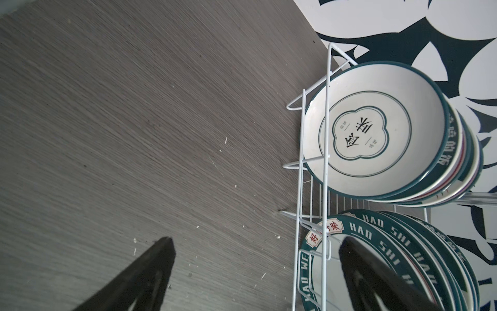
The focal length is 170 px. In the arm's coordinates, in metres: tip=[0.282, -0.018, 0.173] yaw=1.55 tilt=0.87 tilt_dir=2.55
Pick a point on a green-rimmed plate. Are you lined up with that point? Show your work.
Green-rimmed plate: at (377, 129)
Where the gripper would land if lowered straight down: (188, 216)
Error right in the image ≈ 0.274 m
Error up in the image ≈ 0.127 m
Image right, in the arm's axes = (cos(yaw), sin(yaw)) = (cos(1.55), sin(1.55)) = (0.021, 1.000)
Image up, in the arm's axes = (-sin(yaw), cos(yaw)) = (-1.000, 0.021)
Move = error right × image right + error up × image up = 0.274 × (0.021, 1.000) + 0.127 × (-1.000, 0.021) = (-0.121, 0.277) m
New position = tip + move = (0.282, -0.018) + (-0.121, 0.277) = (0.161, 0.259) m
Distance to move = √((-0.121)² + 0.277²) = 0.302 m
Lined up (within 0.02 m)? 0.302 ≥ 0.02, so no
